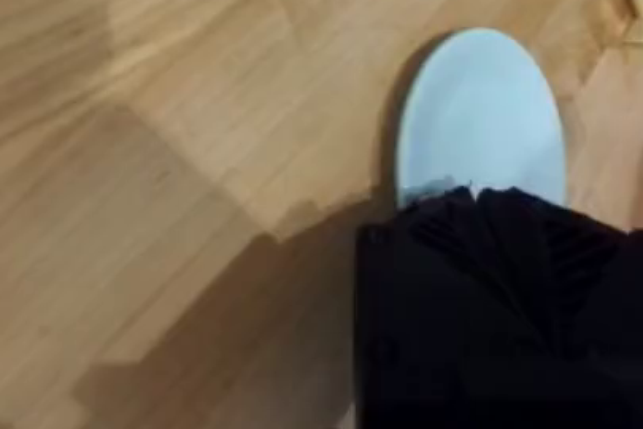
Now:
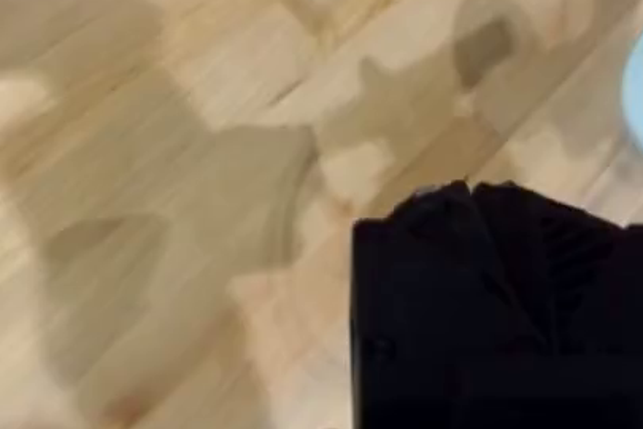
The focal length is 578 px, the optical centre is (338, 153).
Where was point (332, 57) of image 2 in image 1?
hidden
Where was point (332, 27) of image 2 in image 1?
hidden
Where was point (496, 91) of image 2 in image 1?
hidden
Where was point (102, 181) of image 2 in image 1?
out of view
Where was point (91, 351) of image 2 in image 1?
out of view
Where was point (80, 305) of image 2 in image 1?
out of view
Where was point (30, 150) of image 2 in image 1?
out of view
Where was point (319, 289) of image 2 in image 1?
out of view
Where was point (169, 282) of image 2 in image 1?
out of view
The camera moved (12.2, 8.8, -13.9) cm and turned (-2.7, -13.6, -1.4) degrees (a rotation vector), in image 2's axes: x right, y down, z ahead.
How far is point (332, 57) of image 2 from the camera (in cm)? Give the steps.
Same point in image 1: hidden, so can't triangulate
Depth by eye ≈ 36.2 cm
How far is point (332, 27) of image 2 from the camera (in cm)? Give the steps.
Same point in image 1: hidden, so can't triangulate
Depth by eye ≈ 36.1 cm
